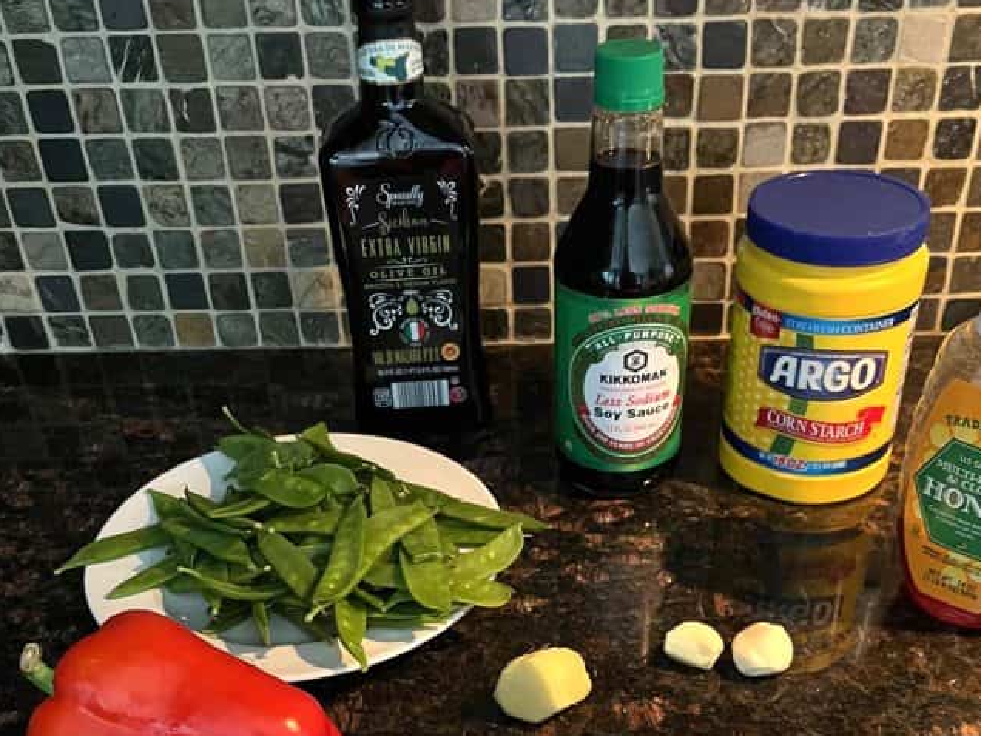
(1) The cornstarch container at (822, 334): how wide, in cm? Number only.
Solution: 7.8
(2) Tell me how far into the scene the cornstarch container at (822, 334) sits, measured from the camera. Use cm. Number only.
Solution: 83.9
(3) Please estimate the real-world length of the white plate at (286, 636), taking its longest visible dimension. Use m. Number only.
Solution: 0.184
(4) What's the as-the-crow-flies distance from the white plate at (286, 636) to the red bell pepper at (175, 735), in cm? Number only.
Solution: 9.5
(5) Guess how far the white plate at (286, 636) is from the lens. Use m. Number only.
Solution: 0.823
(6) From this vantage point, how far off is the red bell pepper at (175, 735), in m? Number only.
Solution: 0.743
